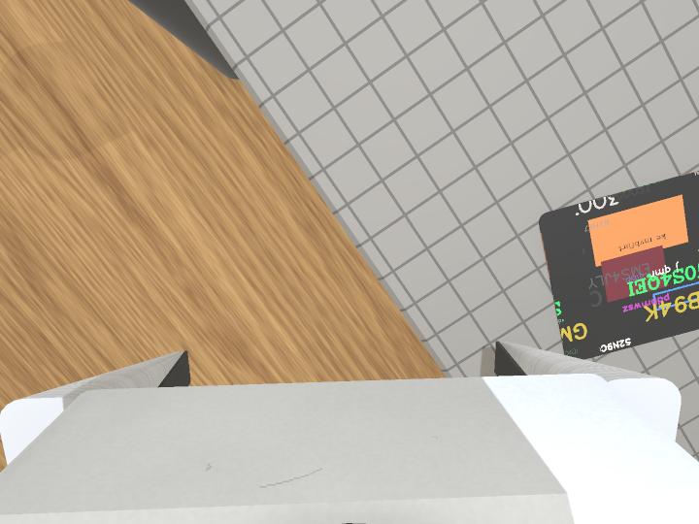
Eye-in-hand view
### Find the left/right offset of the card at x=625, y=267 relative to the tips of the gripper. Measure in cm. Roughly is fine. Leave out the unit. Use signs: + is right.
+9

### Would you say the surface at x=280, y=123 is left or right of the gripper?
left

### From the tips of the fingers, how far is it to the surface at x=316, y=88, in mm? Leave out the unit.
86

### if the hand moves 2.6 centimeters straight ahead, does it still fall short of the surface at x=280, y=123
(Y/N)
N.

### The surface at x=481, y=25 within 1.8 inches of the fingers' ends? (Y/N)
N.

